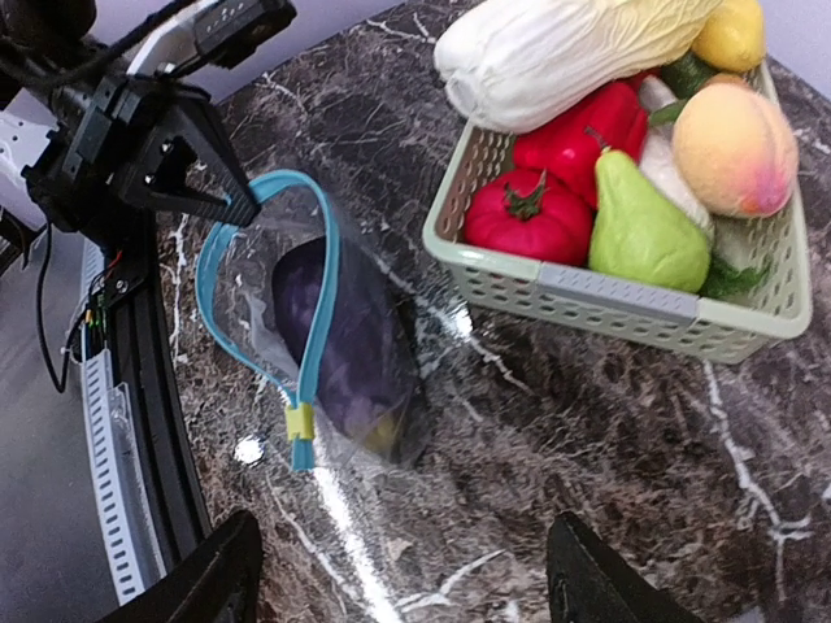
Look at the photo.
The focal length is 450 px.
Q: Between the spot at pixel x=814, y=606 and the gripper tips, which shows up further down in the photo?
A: The spot at pixel x=814, y=606.
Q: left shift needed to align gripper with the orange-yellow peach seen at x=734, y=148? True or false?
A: False.
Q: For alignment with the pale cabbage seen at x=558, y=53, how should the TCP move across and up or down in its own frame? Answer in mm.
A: Right by 81 mm, up by 125 mm.
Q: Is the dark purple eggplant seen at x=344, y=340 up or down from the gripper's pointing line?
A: Down.
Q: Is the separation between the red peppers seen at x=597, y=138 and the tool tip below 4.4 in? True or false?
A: False.
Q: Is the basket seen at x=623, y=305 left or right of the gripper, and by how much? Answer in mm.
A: Right by 102 mm.
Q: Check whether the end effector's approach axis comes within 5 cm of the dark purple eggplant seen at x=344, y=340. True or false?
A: True.
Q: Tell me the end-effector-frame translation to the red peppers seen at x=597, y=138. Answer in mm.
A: Right by 109 mm, up by 80 mm, forward by 182 mm.
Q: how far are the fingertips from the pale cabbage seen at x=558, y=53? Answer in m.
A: 0.229 m.
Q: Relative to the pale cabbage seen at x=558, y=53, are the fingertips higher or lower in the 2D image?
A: Lower.
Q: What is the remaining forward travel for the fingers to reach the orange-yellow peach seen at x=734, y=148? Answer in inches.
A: 4.9 in.
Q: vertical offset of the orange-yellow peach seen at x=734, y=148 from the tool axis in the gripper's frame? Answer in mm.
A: Up by 88 mm.
